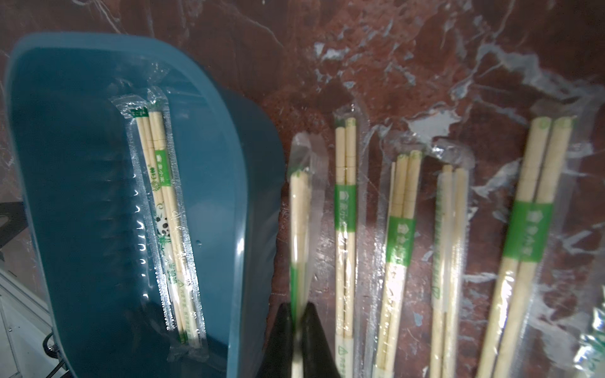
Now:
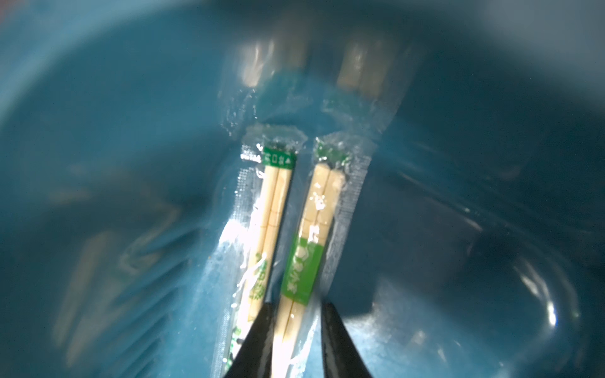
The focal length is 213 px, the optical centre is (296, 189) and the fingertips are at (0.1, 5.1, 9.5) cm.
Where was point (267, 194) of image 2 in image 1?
[142, 131]
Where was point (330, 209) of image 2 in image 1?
[162, 130]
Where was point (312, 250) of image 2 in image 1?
[162, 155]
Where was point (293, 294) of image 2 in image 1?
[164, 183]
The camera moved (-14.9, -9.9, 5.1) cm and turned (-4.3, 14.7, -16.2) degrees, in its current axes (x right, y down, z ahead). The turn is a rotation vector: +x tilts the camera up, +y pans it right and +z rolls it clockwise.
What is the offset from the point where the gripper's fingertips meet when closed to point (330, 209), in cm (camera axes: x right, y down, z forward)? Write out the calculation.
Match in image 1: (162, 130)
Lens distortion: small
Corrected for the turn = (162, 130) rotated by (4.3, -14.7, 16.2) degrees = (95, 43)
Parallax in x = 95 - 330 = -235 px
Pixels from centre = 95 - 296 = -201 px
Depth = (focal length * move right - pixels from centre * move ahead) / parallax = (213 * (-14.9) - (-201) * 5.1) / (-235) = (-3173.7 - (-1025.1)) / (-235) = -2148.6 / (-235) = 9.1 cm
Right of the camera = (x - centre x) * depth / focal length = (330 - 296) * 9.1 / 213 = 1.5 cm
Down from the camera = (y - centre y) * depth / focal length = (209 - 189) * 9.1 / 213 = 0.9 cm
From the fingertips = (right, down, depth) - fingertips = (1.5, 0.9, 9.1) - (0.1, 5.1, 9.5) = (1.4, -4.2, -0.4) cm
Between the fingers? no
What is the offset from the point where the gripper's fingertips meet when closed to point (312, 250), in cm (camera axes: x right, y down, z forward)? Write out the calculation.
Match in image 1: (162, 155)
Lens distortion: small
Corrected for the turn = (162, 155) rotated by (4.3, -14.7, 16.2) degrees = (88, 74)
Parallax in x = 88 - 312 = -224 px
Pixels from centre = 88 - 296 = -208 px
Depth = (focal length * move right - pixels from centre * move ahead) / parallax = (213 * (-14.9) - (-208) * 5.1) / (-224) = (-3173.7 - (-1060.8)) / (-224) = -2112.9 / (-224) = 9.4 cm
Right of the camera ~ 0.7 cm
Down from the camera ~ 2.5 cm
From the fingertips = (right, down, depth) - fingertips = (0.7, 2.5, 9.4) - (0.1, 5.1, 9.5) = (0.6, -2.6, -0.1) cm
Between the fingers? no
